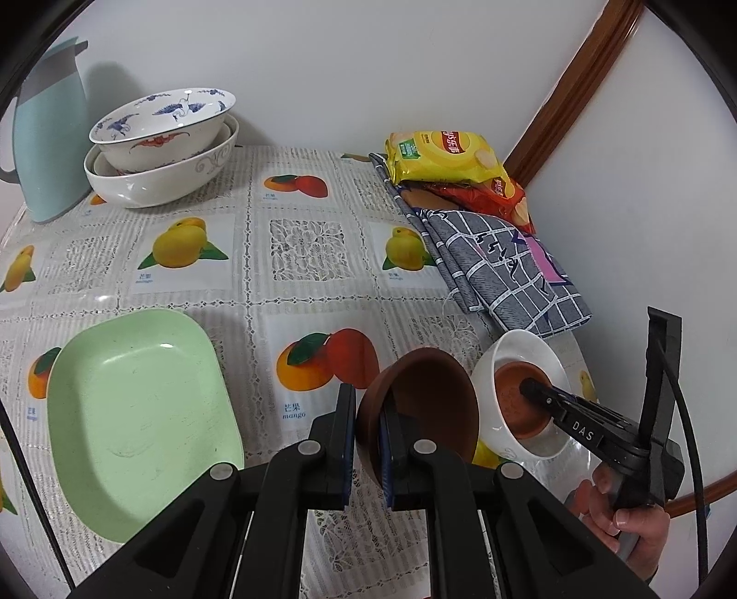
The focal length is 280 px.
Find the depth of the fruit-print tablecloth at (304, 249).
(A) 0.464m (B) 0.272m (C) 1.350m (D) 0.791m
(B) 0.272m
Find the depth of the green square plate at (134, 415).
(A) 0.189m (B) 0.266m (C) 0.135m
(C) 0.135m
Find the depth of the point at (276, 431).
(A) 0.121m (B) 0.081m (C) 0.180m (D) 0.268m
(C) 0.180m
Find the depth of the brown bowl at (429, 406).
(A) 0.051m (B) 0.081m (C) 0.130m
(C) 0.130m
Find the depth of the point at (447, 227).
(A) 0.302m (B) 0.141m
(A) 0.302m
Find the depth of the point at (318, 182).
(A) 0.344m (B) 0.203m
(A) 0.344m
